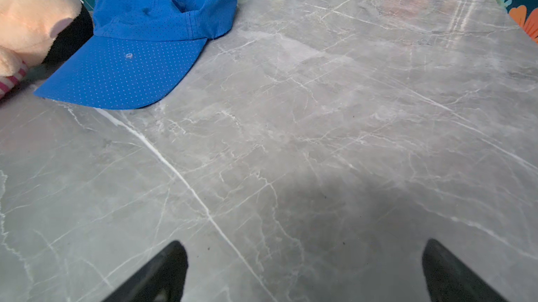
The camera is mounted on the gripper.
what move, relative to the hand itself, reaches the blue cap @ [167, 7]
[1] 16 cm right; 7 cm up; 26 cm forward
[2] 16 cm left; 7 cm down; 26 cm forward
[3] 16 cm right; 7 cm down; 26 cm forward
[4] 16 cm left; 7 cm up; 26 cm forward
4
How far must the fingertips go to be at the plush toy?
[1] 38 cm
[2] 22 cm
1
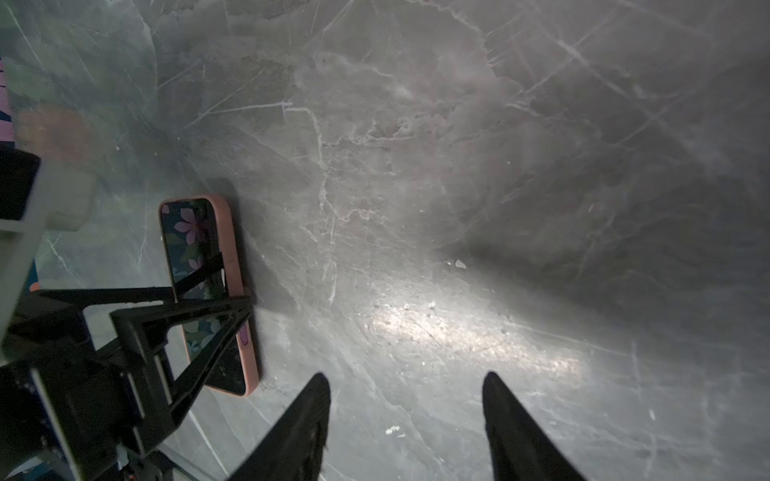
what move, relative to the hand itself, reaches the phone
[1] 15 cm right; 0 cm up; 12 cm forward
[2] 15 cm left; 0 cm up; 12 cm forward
2
